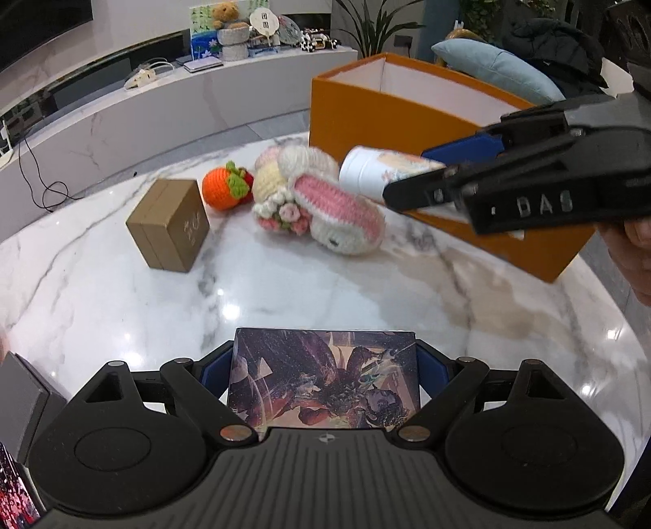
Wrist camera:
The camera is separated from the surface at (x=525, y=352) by 21 cm.
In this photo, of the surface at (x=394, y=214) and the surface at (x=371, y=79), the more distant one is the surface at (x=371, y=79).
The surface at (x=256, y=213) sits 25 cm from the camera.
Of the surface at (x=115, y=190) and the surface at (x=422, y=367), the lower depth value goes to the surface at (x=422, y=367).
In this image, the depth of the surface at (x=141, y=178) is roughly 33 cm.
